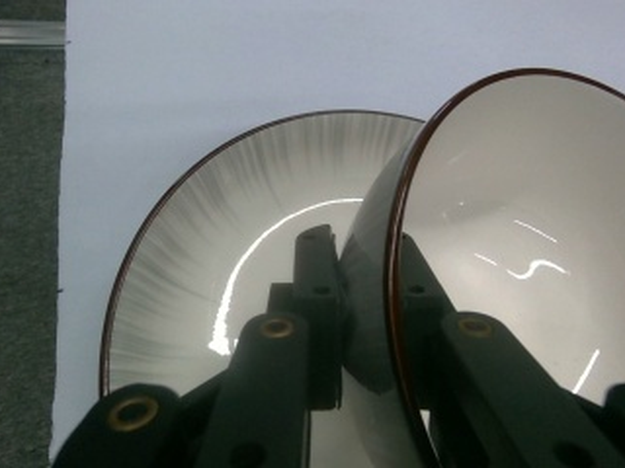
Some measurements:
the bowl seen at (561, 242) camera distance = 130 mm.
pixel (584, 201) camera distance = 121 mm.
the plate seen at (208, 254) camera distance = 149 mm.
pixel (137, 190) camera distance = 176 mm.
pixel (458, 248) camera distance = 138 mm.
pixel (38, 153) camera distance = 936 mm.
